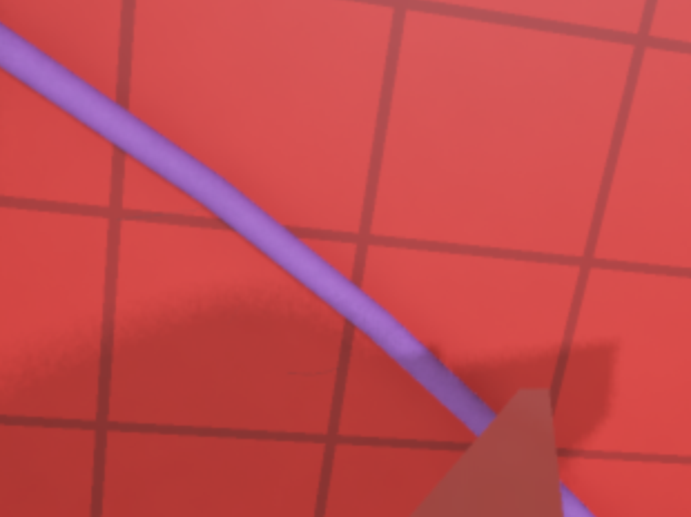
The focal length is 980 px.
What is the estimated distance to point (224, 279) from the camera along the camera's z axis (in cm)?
19.1

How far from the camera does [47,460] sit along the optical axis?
0.204 metres

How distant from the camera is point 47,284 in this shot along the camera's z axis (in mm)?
189

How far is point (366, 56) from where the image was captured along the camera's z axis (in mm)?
174

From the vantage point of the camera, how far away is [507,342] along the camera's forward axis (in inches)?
7.88

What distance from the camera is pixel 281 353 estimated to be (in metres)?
0.198

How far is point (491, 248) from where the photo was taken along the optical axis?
191 mm

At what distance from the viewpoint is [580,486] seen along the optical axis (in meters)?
0.217
